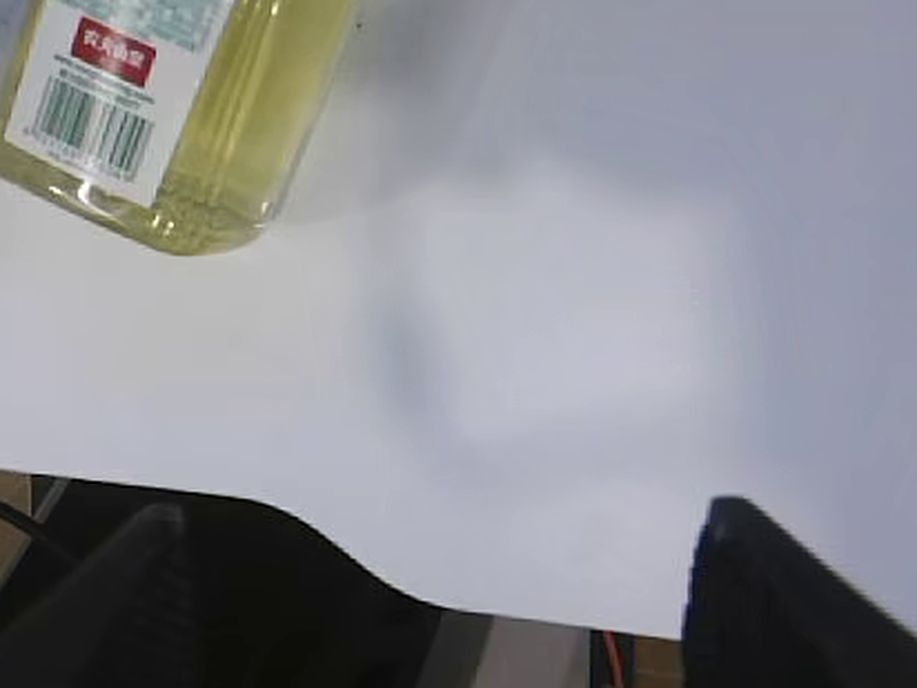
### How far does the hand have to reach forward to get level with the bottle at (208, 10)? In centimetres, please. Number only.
13.5

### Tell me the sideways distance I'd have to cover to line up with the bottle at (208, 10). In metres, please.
left: 0.045

